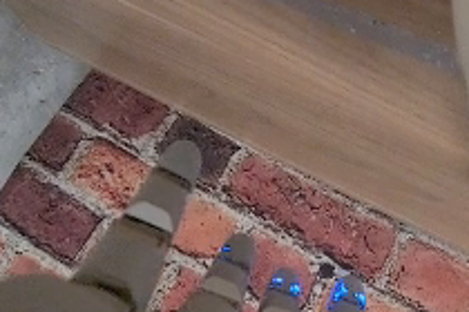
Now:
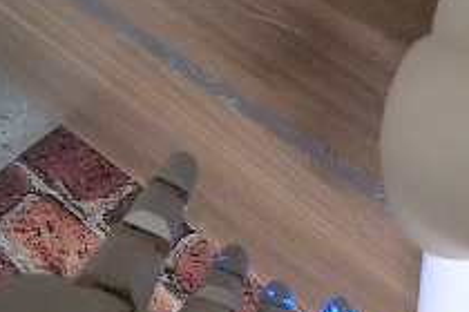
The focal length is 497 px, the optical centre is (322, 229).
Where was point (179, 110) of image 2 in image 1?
[217, 18]
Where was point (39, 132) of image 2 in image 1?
[71, 81]
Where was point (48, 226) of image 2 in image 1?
[107, 167]
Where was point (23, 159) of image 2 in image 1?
[66, 108]
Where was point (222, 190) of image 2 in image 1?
[266, 94]
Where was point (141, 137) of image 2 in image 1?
[178, 58]
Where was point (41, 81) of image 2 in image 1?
[68, 26]
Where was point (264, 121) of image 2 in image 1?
[307, 6]
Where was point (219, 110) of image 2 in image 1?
[260, 7]
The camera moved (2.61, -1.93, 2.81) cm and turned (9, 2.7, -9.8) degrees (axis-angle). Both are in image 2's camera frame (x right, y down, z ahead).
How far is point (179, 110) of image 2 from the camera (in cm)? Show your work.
In image 1: (217, 18)
Lens distortion: small, but non-square pixels can throw off triangulation
Depth by eye ~ 33.7 cm
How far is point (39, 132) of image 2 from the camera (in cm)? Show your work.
In image 1: (71, 81)
Lens distortion: small, but non-square pixels can throw off triangulation
Depth by eye ~ 59.4 cm
